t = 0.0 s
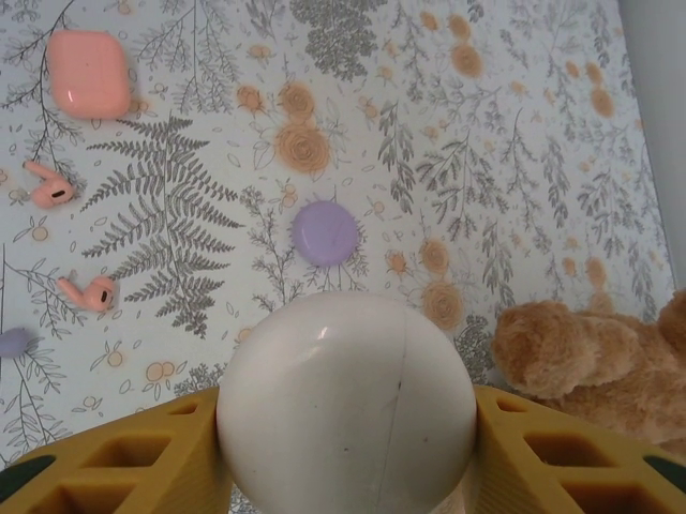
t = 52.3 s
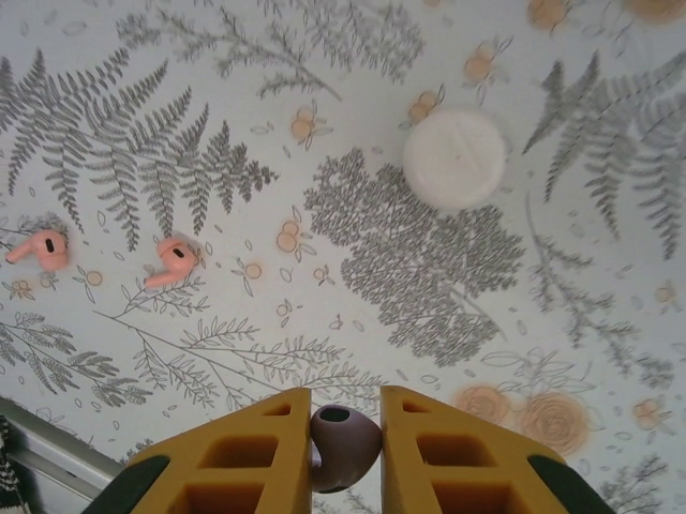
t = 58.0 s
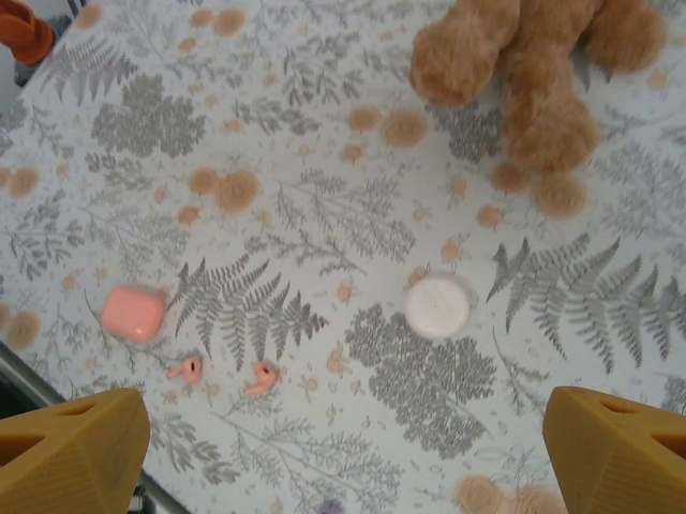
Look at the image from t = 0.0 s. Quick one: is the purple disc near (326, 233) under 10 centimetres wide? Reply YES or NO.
YES

